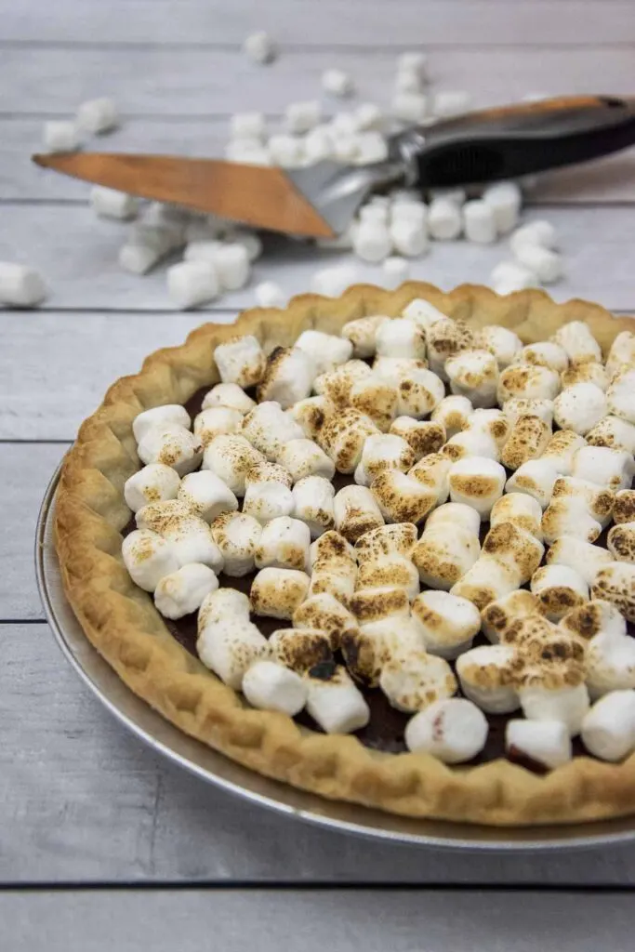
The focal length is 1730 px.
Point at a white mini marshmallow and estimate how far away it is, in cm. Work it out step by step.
Position in the image: (447, 730)
Edges: (404, 735), (488, 727)
Apparent size = sqrt((488 - 404)^2 + (735 - 727)^2) = 84 px
Real size: about 1.6 cm
Distance = focal length * real size / apparent size = 1730 * 1.6 / 84 = 33.0 cm
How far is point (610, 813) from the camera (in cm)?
32.0
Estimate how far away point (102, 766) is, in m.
0.37
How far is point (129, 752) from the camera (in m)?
0.37
